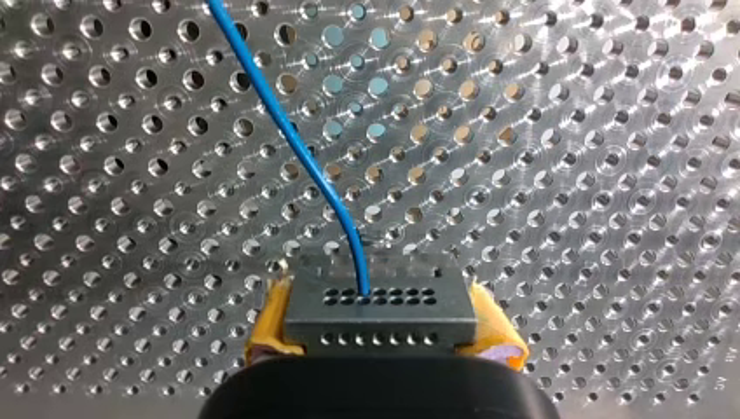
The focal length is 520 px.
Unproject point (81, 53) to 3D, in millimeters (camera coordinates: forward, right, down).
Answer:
(225, -124, -73)

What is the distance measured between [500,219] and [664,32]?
0.107m

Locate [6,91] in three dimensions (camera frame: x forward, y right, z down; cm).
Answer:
(23.0, -16.0, -5.8)

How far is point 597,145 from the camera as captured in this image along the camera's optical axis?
9.67 inches

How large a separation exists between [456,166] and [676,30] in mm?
109

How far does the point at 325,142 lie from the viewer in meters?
0.242

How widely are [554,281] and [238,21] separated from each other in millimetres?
197

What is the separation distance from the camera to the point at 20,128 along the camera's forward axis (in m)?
0.236

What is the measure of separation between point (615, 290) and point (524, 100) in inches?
4.55

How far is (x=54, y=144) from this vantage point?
240mm

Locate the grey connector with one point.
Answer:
[379, 309]

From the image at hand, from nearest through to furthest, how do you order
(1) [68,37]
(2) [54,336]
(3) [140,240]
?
(1) [68,37] → (3) [140,240] → (2) [54,336]

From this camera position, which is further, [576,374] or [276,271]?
[576,374]

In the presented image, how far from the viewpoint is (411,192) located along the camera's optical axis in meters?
0.253

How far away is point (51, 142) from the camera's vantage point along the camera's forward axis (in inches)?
9.47

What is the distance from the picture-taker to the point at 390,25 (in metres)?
0.223

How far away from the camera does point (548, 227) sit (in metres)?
0.262

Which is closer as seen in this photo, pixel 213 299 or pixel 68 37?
pixel 68 37
